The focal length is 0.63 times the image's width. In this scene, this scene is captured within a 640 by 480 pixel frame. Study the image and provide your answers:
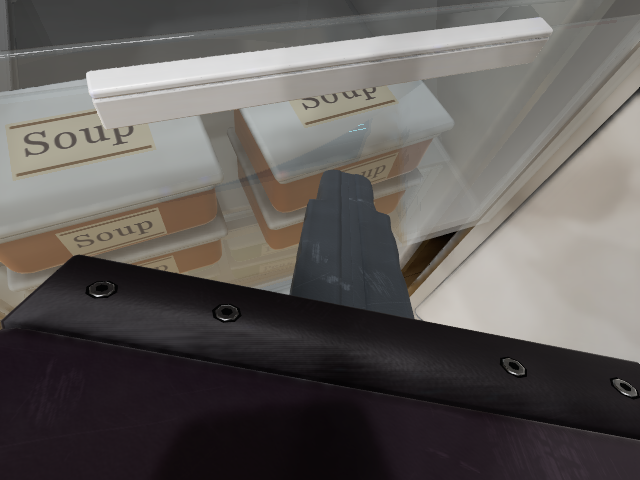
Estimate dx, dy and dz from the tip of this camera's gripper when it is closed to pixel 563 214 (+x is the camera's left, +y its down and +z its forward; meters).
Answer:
(-0.214, -0.004, 0.194)

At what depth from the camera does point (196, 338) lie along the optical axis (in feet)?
0.21

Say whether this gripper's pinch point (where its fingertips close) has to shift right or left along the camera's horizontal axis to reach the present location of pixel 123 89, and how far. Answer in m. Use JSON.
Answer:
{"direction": "left", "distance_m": 0.076}

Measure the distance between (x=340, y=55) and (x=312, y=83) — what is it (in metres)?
0.01

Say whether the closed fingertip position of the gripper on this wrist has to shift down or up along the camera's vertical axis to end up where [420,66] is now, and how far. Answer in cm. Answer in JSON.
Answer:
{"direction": "up", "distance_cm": 5.7}

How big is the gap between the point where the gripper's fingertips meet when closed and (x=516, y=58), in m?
0.11

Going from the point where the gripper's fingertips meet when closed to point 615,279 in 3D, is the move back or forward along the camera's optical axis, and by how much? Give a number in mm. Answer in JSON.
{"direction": "forward", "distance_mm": 195}

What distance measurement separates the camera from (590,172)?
13.30 inches

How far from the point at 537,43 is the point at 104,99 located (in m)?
0.19

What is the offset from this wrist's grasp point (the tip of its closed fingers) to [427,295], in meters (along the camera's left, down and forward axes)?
(-0.151, 0.102, 0.432)

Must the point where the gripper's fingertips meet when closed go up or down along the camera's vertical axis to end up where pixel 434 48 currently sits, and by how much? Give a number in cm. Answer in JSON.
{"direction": "up", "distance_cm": 6.2}

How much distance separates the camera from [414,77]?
7.26 inches

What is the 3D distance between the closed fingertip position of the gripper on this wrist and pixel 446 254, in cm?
39.5

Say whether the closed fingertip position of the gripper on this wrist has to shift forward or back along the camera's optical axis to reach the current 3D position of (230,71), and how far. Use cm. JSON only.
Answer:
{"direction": "back", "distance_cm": 3.6}

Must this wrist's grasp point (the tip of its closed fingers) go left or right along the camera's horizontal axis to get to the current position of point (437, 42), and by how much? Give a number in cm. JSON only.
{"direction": "right", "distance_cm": 4.0}

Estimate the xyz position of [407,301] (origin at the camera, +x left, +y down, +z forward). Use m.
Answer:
(-0.022, 0.015, 0.102)

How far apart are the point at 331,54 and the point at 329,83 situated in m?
0.01

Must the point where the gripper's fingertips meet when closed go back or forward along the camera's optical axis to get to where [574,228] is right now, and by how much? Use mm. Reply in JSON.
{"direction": "forward", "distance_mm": 194}

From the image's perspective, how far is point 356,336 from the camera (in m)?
0.07

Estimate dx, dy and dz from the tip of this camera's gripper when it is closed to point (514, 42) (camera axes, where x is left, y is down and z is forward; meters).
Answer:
(-0.080, -0.072, 0.005)
